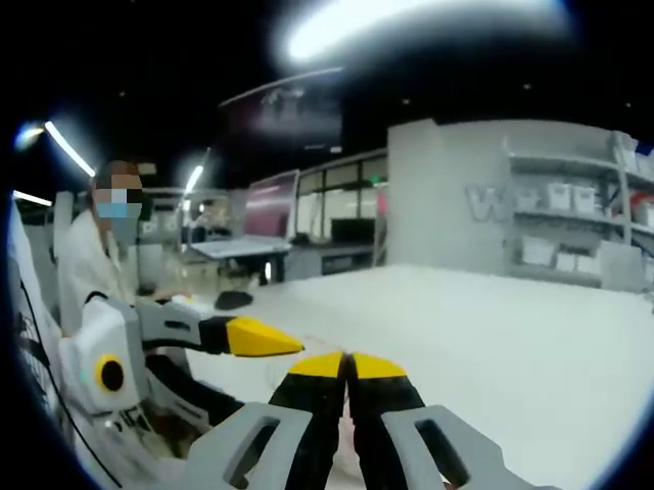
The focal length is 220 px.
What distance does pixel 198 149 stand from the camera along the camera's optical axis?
10.034 feet

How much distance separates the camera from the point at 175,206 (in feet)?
12.05

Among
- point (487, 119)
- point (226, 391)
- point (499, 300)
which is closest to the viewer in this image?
point (226, 391)

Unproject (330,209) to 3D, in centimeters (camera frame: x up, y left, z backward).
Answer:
(88.0, 21.9, -435.3)

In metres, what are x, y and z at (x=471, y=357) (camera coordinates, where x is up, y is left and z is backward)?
(-0.163, -0.201, -0.261)

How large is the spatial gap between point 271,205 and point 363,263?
2.15 m

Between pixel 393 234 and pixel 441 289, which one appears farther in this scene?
pixel 393 234

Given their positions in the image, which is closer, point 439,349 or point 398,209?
point 439,349

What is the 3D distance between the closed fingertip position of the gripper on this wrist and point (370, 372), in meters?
0.04

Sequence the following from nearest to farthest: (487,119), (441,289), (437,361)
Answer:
(437,361) → (441,289) → (487,119)

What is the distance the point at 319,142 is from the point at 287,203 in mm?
218

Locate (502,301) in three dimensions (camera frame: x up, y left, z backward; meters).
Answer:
(-0.151, -0.495, -0.518)

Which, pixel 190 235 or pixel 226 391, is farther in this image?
pixel 190 235

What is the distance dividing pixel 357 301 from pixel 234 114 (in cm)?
85.4

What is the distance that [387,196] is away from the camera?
292.7 centimetres

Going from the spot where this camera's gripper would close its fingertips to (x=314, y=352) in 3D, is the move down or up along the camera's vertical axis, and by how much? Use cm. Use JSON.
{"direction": "down", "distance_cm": 9.3}

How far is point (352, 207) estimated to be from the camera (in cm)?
403.0

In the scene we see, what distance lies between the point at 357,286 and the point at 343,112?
0.59 m

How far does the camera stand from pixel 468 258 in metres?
2.37

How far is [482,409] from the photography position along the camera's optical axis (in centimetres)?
14.9

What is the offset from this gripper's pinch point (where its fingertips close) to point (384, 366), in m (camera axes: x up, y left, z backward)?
(0.002, -0.009, 0.038)

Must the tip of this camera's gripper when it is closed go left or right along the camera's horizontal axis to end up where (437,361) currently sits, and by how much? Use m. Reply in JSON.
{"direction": "right", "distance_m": 0.130}

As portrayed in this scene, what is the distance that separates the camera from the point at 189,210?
3899 millimetres

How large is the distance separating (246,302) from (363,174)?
12.264 feet

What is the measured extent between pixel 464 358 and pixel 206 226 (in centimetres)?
500.2

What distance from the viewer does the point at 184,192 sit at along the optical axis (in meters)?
3.80

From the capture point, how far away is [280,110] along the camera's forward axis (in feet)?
2.05
